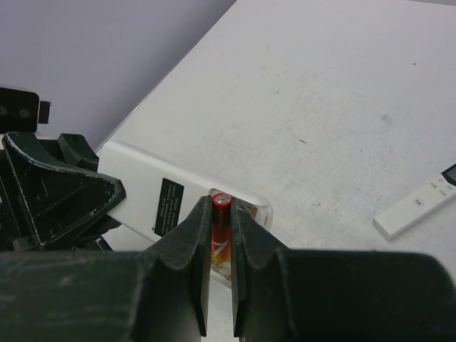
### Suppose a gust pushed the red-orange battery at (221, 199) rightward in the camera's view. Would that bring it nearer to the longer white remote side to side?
Yes

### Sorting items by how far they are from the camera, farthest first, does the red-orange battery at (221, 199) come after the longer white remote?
Yes

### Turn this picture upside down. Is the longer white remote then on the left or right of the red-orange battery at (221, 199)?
Left

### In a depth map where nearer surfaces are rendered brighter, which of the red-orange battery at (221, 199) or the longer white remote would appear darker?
The longer white remote

